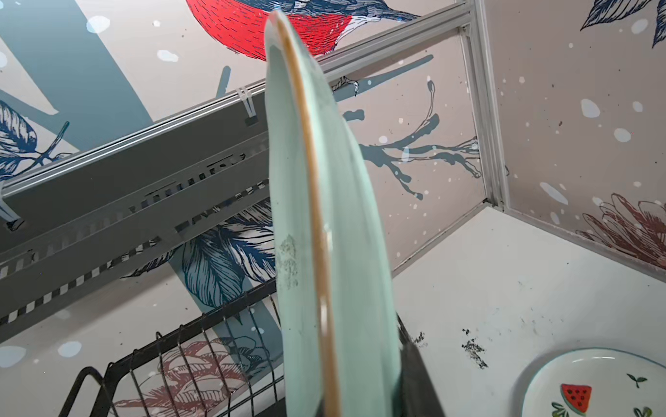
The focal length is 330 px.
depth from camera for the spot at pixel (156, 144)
Approximately 434 mm.
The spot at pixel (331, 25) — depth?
522 mm.
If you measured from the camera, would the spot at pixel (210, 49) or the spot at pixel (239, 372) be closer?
The spot at pixel (210, 49) is closer to the camera.
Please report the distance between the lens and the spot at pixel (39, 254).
The camera is 424 mm from the spot at pixel (39, 254).
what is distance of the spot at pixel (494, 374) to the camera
460 mm or so.
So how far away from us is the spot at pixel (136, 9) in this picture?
Its depth is about 433 mm.
